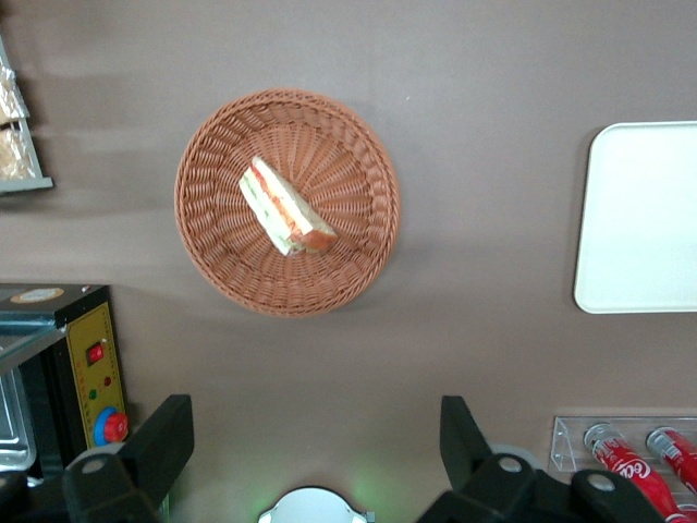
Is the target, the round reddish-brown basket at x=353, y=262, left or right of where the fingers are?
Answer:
Right.
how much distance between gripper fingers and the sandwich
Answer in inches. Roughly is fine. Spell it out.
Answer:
Fourteen inches.
